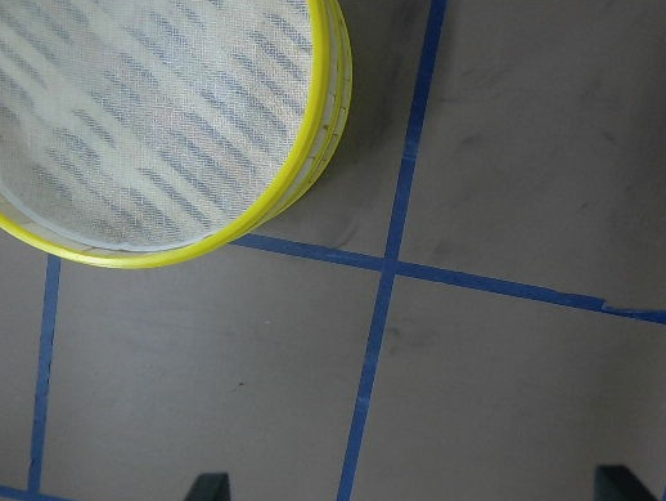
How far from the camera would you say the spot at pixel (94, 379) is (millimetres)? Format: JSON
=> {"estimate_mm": 466}
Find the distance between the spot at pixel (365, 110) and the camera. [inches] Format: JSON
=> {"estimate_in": 16.1}
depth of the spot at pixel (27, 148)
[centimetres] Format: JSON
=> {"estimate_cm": 34.6}
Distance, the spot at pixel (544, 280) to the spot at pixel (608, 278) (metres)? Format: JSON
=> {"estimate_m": 0.044}
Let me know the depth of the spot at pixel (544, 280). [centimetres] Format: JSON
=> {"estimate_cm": 41.2}
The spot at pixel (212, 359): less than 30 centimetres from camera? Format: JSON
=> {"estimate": false}
